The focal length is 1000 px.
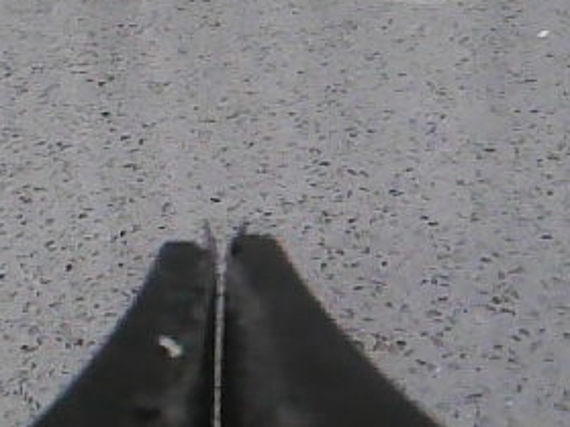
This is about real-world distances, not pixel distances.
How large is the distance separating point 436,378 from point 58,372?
79 mm

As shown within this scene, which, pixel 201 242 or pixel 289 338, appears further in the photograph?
pixel 201 242

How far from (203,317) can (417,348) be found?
12.0 cm

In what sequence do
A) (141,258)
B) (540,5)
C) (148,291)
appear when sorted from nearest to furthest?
(148,291) < (141,258) < (540,5)

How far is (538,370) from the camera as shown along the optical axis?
0.21m

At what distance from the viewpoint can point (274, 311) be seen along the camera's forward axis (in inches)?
4.00

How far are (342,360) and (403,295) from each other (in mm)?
142

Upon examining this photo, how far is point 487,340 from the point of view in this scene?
8.63 inches

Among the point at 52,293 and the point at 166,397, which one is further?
the point at 52,293

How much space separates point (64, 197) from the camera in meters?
0.27

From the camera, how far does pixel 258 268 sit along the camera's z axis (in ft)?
0.36

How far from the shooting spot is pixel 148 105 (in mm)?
316

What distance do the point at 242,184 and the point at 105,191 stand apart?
0.04 meters

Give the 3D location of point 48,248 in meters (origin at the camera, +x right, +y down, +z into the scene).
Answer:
(-0.060, 0.009, 0.255)

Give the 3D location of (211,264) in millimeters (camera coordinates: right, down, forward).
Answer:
(-9, 6, 119)

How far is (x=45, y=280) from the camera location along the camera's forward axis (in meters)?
0.24

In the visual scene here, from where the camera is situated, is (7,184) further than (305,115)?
No

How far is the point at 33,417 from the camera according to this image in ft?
0.68

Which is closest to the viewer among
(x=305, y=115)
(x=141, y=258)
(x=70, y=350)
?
(x=70, y=350)

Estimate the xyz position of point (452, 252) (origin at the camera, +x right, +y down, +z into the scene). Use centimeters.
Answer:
(3.9, 0.9, 24.3)

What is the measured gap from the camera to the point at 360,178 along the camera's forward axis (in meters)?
0.27

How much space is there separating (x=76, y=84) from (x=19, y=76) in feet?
0.08
